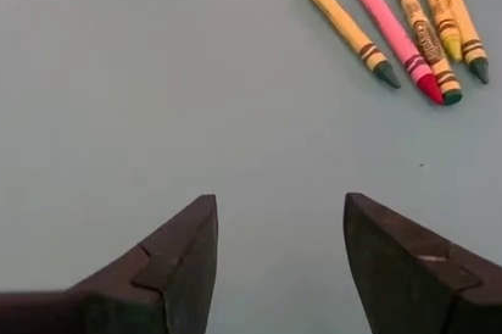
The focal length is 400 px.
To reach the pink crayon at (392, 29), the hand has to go right.
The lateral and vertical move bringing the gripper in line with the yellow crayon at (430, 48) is 8 centimeters to the right and 4 centimeters up.
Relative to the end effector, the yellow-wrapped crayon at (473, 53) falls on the right.
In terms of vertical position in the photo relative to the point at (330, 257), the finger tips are further up.
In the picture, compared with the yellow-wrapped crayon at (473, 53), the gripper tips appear lower.
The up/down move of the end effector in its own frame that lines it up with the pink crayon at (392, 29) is 4 centimeters up.
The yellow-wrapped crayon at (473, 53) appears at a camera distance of 19 centimeters.
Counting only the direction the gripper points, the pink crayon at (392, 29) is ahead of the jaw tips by 11 centimeters.
